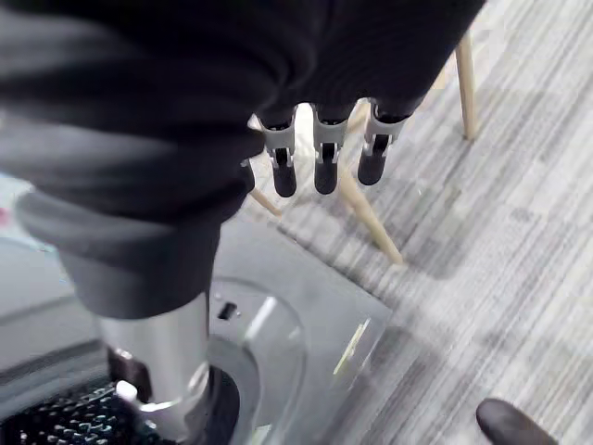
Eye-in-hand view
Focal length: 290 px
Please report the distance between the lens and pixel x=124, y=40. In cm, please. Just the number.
3.9
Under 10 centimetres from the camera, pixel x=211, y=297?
No
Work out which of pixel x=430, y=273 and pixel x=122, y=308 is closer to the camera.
pixel x=122, y=308
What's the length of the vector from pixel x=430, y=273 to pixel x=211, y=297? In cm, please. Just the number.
46.4
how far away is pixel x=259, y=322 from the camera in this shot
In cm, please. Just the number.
30.1
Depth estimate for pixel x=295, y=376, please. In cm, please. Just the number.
37.3
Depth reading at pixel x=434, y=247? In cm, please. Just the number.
58.1
